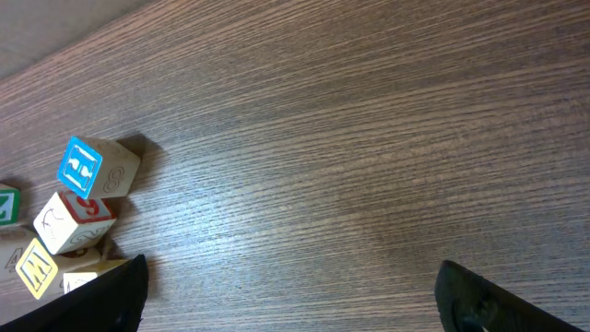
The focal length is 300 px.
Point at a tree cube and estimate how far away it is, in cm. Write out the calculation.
Pixel: (99, 166)
Edge pixels: (85, 199), (109, 140)
Size in the image = √((109 - 85)² + (199 - 140)²) = 64 px
Real size ≈ 3.9 cm
Depth = focal length · real size / size in the image = 300 · 3.9 / 64 = 18.3 cm
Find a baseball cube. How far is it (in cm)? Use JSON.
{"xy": [17, 236], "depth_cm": 22.3}
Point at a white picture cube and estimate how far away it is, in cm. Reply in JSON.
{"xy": [80, 272], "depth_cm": 17.9}
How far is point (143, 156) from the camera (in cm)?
20.3
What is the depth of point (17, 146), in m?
0.243
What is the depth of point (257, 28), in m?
0.180
